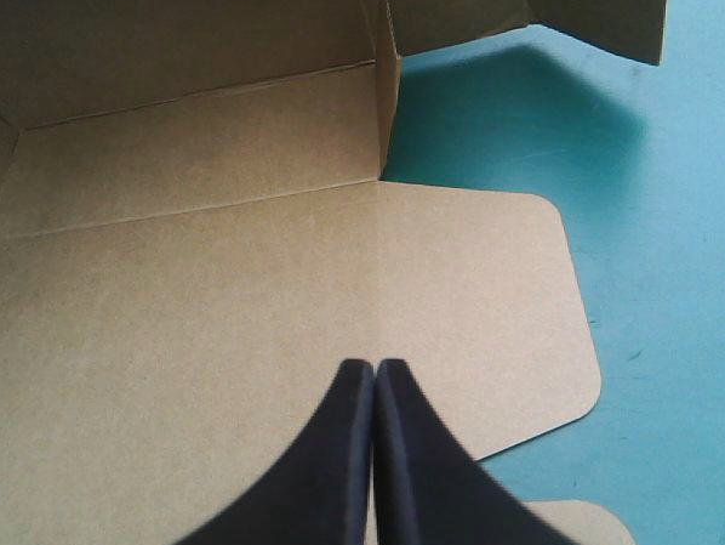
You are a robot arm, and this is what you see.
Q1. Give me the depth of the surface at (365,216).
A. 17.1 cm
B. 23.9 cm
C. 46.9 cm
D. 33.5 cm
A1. D

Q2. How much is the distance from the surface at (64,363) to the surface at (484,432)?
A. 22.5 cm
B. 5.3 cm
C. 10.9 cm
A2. A

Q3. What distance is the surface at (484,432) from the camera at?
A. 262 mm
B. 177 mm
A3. A

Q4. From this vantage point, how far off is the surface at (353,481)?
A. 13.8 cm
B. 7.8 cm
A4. B

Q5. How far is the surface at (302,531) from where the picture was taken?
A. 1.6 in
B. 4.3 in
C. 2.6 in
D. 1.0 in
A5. C

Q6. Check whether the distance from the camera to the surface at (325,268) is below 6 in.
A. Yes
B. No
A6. B

